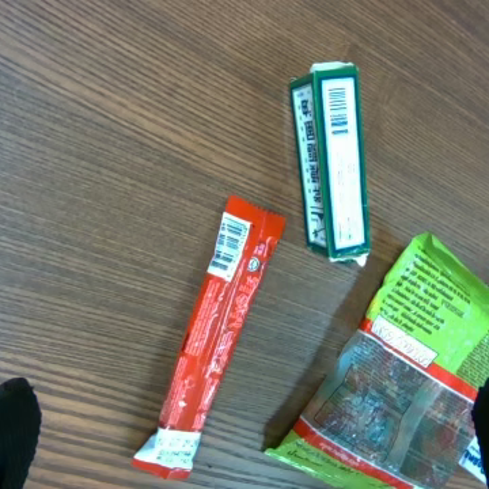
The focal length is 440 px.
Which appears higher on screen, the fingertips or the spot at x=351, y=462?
The fingertips

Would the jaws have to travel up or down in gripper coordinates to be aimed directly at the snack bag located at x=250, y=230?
Down

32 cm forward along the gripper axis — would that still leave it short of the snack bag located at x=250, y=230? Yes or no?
No

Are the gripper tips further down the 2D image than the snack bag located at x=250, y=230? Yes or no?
Yes

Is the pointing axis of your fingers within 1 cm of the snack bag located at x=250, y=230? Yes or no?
No

